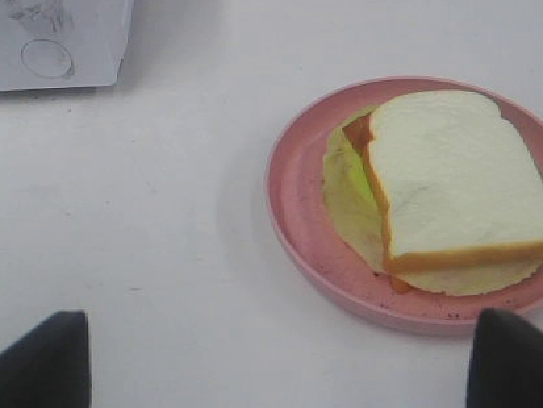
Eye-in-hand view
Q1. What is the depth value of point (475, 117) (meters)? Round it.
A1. It's 0.44 meters away.

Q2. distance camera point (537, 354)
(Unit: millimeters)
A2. Depth: 99 millimeters.

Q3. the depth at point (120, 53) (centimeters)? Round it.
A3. About 53 centimeters from the camera.

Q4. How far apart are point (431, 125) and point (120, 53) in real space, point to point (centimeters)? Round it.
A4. They're about 25 centimeters apart.

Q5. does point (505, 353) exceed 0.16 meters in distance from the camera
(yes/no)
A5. No.

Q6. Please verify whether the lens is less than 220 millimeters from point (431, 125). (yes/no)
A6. No.

